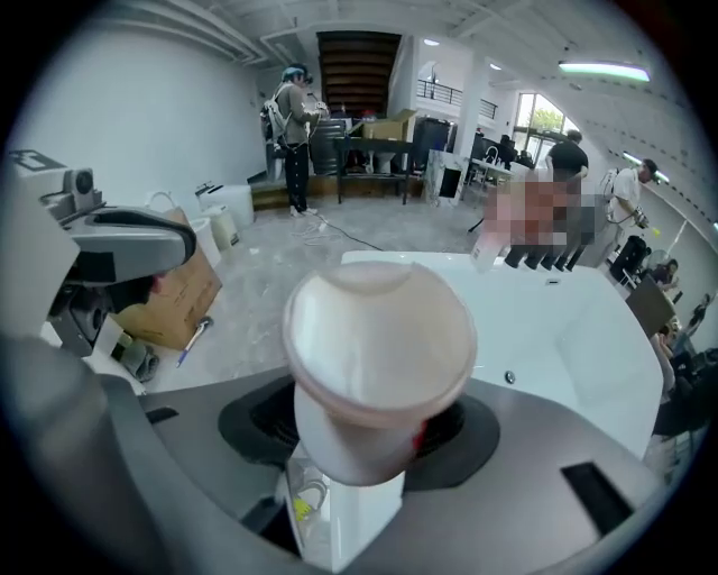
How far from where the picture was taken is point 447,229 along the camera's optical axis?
1800mm

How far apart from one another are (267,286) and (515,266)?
134.0cm

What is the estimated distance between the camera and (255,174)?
8.559ft

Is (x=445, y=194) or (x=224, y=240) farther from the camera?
(x=445, y=194)

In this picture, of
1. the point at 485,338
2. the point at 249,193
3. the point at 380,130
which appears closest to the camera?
the point at 485,338

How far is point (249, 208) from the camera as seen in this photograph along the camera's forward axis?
1719 millimetres

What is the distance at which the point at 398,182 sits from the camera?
8.309 ft

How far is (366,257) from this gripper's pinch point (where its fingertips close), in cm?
32.1

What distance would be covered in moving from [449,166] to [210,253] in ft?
9.77

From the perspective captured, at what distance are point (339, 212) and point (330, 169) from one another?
3.581 ft

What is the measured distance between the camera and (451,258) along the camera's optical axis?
415 millimetres

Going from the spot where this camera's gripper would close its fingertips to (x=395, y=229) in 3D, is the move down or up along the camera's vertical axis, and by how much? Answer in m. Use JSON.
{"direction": "up", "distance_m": 0.630}

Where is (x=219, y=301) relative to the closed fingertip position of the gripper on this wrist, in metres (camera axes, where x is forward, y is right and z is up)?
(0.902, -0.996, -0.074)

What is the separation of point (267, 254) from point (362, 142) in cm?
174.1

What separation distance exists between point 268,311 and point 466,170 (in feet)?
9.65

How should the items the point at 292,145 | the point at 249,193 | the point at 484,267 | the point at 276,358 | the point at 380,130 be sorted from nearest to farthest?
the point at 484,267 < the point at 276,358 < the point at 292,145 < the point at 249,193 < the point at 380,130

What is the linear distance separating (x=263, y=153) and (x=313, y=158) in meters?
1.52

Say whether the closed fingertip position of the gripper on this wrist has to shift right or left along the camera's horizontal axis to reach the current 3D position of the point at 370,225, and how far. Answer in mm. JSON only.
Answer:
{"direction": "right", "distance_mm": 130}

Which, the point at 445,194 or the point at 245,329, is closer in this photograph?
the point at 245,329

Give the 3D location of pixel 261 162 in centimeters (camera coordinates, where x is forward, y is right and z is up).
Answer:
(277.1, -201.1, 250.9)

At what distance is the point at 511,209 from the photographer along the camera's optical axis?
0.27 m

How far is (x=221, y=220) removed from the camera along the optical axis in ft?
4.19

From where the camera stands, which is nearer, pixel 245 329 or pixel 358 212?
pixel 245 329

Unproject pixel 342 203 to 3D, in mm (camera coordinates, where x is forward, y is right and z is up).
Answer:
(2253, -236, 1128)

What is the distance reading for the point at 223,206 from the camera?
127.0 centimetres

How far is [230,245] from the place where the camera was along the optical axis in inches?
58.31

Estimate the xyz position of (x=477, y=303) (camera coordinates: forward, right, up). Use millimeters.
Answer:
(452, 357, -60)
